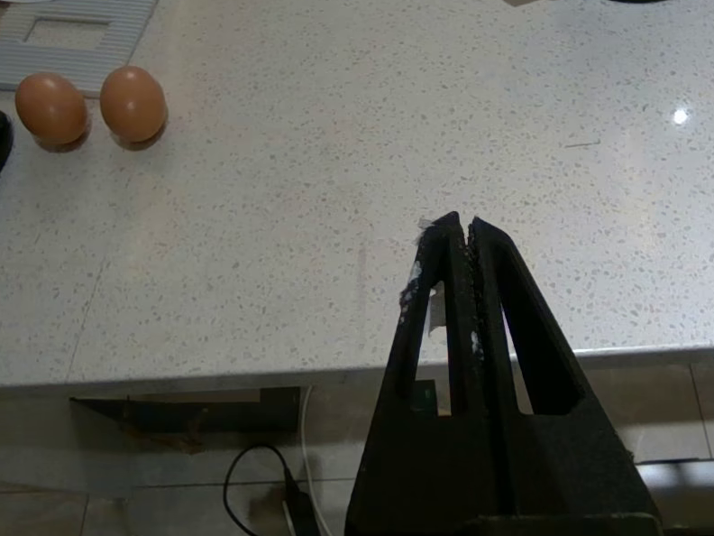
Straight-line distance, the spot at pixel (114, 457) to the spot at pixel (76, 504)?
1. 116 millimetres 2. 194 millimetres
2.
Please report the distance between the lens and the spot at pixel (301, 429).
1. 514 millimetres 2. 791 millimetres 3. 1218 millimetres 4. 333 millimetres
3.
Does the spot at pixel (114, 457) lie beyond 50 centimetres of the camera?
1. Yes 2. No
1.
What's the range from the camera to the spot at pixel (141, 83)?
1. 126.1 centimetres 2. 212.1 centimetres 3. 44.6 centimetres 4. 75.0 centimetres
3.
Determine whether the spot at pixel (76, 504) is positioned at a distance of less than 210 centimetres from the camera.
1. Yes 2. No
1.
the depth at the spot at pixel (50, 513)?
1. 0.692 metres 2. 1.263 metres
2.
